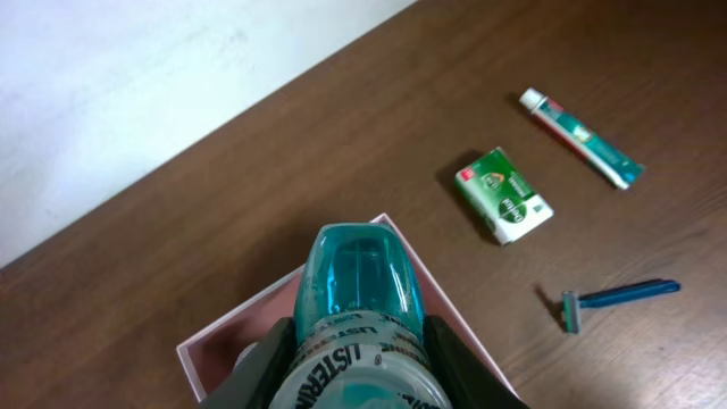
(1) Which of the image's two halves, right or left, should you print if you want the toothpaste tube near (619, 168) in the print?
Solution: right
(2) If a crop mistakenly cut the toothpaste tube out of the photo, which half was removed, right or left?
Solution: right
